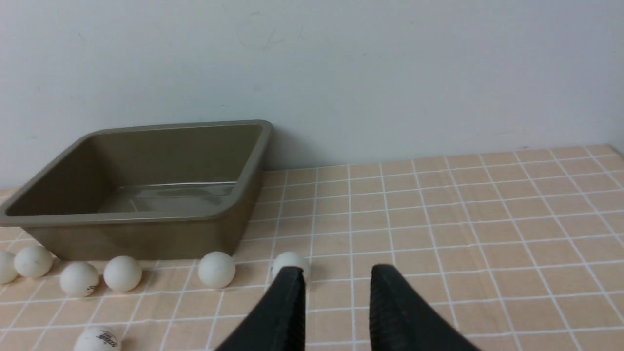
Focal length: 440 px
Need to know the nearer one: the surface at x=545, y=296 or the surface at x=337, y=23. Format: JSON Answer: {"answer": "surface at x=545, y=296"}
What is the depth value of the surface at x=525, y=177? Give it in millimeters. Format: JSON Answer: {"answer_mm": 587}
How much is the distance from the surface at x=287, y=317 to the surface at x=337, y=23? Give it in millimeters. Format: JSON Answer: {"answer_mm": 528}
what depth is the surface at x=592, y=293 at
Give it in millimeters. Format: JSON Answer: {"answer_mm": 419}
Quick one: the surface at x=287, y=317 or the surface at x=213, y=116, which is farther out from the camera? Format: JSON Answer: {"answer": "surface at x=213, y=116"}
